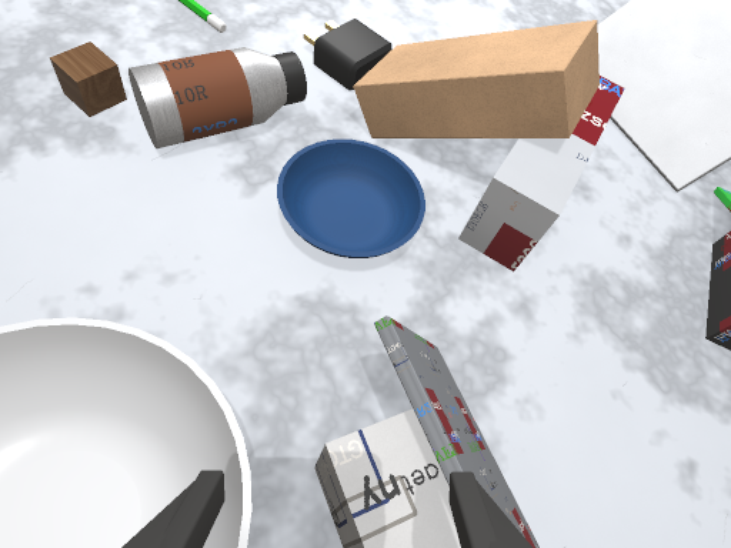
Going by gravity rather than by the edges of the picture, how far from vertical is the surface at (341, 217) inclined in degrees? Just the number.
90
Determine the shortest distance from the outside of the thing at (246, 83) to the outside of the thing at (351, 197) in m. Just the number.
0.034
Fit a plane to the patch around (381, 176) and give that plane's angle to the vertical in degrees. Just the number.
43
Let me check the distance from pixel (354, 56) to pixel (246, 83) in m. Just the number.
0.089
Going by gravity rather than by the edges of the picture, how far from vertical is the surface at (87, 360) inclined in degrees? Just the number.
36
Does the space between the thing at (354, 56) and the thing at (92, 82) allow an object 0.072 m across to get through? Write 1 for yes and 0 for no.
1
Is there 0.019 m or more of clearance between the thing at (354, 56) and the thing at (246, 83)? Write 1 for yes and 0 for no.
1
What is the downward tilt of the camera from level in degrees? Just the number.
58
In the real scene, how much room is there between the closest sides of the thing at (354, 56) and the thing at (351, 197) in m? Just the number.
0.066
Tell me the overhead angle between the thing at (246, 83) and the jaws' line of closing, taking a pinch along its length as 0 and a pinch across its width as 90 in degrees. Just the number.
30
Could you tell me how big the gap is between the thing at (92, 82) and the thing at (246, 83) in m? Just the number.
0.014
